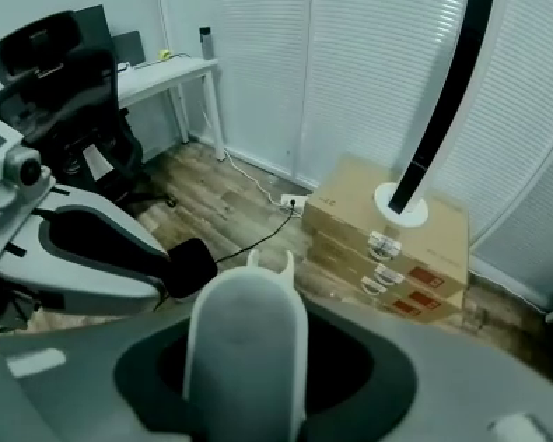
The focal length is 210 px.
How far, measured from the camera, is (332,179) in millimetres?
923

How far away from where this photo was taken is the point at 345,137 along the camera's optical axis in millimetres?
1018

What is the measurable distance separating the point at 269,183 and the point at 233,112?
560 millimetres

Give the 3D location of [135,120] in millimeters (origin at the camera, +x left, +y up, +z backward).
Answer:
(1095, 746, -1320)

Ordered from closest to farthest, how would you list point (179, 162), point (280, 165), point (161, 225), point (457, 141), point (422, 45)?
1. point (422, 45)
2. point (457, 141)
3. point (161, 225)
4. point (280, 165)
5. point (179, 162)

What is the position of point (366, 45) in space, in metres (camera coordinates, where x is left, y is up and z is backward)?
(-0.379, 0.704, -0.654)

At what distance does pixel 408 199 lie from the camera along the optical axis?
732 mm

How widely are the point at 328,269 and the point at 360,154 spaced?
0.616 m

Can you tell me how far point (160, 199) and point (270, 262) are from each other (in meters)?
0.877

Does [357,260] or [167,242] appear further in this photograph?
[167,242]

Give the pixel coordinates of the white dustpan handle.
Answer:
(248, 392)

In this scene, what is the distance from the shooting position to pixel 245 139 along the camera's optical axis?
1.425 m

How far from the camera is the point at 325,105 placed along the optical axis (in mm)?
951

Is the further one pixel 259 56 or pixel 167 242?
pixel 167 242

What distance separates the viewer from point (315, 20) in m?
0.667

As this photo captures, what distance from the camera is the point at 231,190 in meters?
1.395

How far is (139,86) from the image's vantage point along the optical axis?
773 millimetres

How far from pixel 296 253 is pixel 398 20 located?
3.793ft
